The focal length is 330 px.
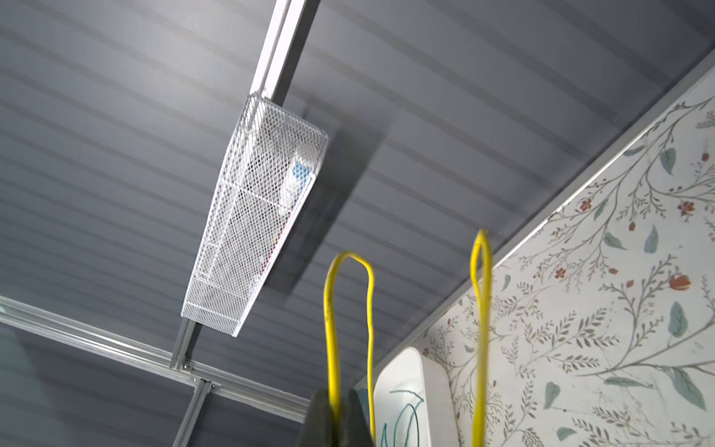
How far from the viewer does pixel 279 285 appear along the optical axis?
2.318 ft

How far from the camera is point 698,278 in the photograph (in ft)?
1.068

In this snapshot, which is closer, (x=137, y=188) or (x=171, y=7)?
(x=171, y=7)

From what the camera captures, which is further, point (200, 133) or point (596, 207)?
point (200, 133)

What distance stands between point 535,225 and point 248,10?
50.5 cm

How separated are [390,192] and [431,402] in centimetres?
30.9

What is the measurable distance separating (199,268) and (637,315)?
0.544 meters

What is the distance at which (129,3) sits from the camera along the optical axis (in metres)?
0.394

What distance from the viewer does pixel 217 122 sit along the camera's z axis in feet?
1.593

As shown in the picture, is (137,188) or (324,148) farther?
(137,188)

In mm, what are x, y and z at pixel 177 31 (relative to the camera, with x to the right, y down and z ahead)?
(-234, -234, 412)

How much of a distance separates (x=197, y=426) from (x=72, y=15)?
887 millimetres

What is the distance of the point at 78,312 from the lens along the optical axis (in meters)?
0.815

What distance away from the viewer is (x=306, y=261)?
658 millimetres

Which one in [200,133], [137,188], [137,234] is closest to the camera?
[200,133]

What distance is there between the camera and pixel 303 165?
0.389 meters

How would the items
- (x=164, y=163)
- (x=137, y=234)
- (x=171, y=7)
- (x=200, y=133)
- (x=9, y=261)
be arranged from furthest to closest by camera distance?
(x=9, y=261), (x=137, y=234), (x=164, y=163), (x=200, y=133), (x=171, y=7)

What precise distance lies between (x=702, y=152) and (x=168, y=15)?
0.622 m

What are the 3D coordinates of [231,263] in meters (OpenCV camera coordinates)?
(-0.190, 0.056, 0.484)

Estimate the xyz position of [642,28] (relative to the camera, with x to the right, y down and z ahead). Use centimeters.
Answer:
(32.8, -21.2, 40.0)

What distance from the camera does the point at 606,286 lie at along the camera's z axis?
1.304 ft

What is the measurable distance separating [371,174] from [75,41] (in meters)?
0.447

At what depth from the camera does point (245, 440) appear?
89.4cm
